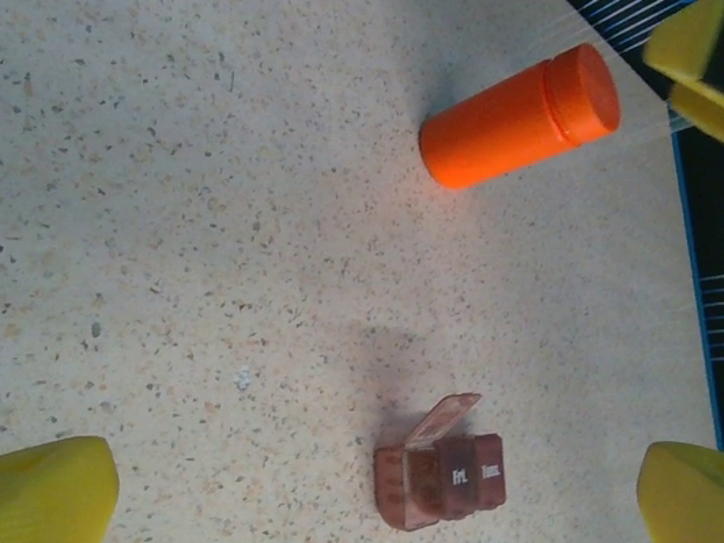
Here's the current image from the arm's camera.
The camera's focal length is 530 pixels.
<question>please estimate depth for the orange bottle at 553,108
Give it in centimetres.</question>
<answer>About 27.9 cm.</answer>
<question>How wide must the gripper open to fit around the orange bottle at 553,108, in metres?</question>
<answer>About 0.050 m.</answer>
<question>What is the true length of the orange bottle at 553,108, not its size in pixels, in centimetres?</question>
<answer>About 11.6 cm.</answer>
